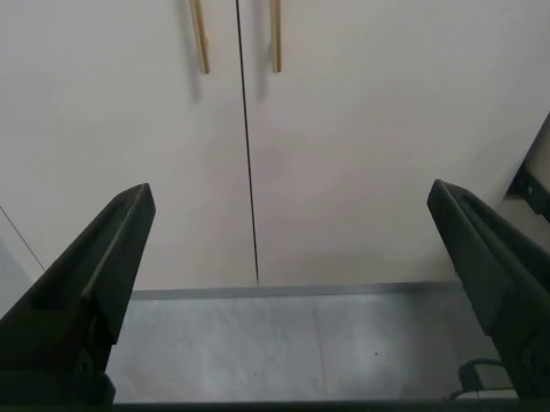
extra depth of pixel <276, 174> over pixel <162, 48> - 5.0 in
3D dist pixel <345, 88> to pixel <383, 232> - 10.7 in
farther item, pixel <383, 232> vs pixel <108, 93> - pixel <383, 232>
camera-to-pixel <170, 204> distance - 21.6 in
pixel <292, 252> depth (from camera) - 25.2 in
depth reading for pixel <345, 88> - 17.5 in
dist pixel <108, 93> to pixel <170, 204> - 7.1 in
